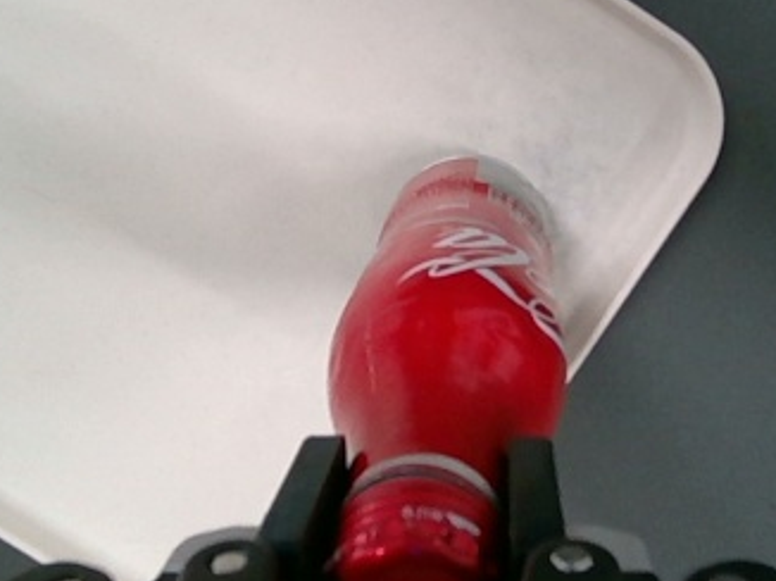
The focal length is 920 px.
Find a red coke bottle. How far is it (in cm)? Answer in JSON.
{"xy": [448, 317], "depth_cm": 16.5}
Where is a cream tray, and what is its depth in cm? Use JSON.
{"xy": [55, 32], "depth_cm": 30.8}
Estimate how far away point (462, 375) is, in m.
0.154
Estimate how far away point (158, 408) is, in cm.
31.9
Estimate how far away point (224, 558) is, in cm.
10.9
